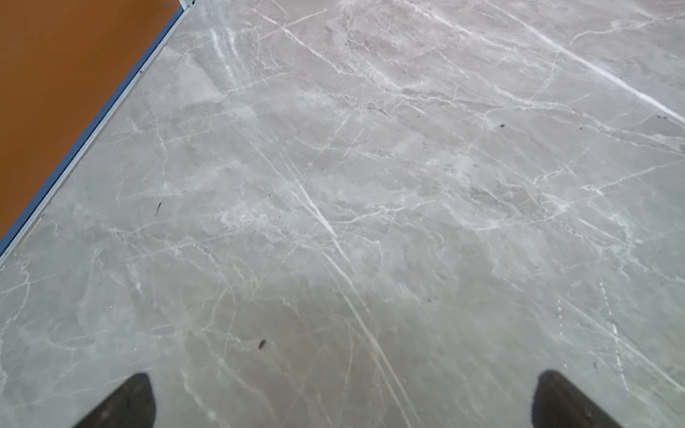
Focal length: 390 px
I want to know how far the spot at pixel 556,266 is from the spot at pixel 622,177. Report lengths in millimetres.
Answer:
65
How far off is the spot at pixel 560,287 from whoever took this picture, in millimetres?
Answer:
178
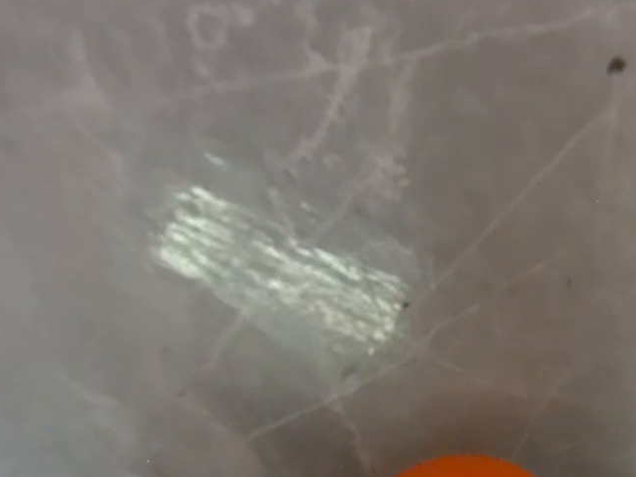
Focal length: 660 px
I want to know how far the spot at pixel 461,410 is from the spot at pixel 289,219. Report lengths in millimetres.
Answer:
33
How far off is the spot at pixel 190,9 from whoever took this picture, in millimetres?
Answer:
90
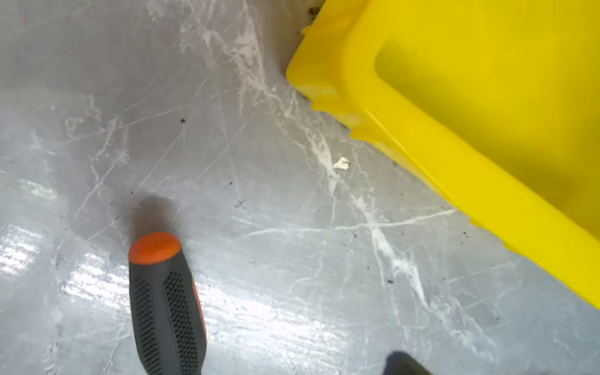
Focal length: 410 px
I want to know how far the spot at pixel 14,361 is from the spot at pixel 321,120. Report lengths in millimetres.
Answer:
177
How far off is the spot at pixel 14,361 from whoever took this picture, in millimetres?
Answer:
169
